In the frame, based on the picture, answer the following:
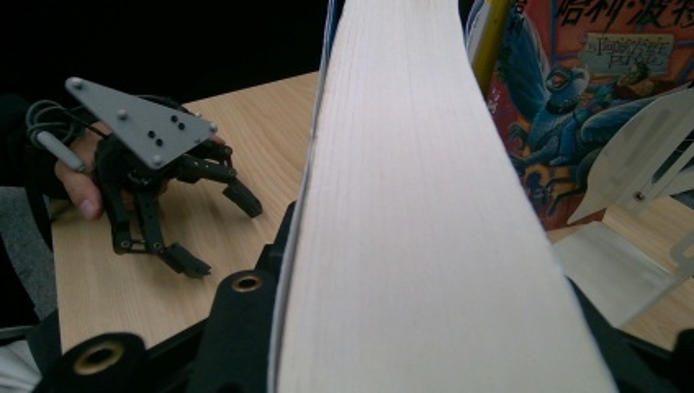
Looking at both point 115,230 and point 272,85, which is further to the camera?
point 272,85

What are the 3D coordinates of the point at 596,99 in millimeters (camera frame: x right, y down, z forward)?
(205, -80, 290)

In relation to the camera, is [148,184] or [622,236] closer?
[148,184]

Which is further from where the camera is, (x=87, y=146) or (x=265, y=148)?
(x=265, y=148)

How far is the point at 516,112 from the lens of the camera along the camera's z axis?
276mm

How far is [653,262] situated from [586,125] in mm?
158

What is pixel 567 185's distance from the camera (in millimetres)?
340

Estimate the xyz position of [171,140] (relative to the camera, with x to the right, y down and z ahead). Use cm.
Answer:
(-12.4, -4.0, 25.0)

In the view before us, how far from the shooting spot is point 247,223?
35.6cm

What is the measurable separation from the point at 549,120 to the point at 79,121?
1.241ft

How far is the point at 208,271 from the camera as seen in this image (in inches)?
11.79

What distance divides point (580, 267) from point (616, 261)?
0.131 ft

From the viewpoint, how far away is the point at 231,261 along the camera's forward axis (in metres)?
0.323

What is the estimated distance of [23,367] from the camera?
30.0 centimetres

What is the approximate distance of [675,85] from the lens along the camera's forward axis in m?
0.287

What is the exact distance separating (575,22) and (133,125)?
31.0 cm

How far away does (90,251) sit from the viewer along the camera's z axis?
32.5 cm
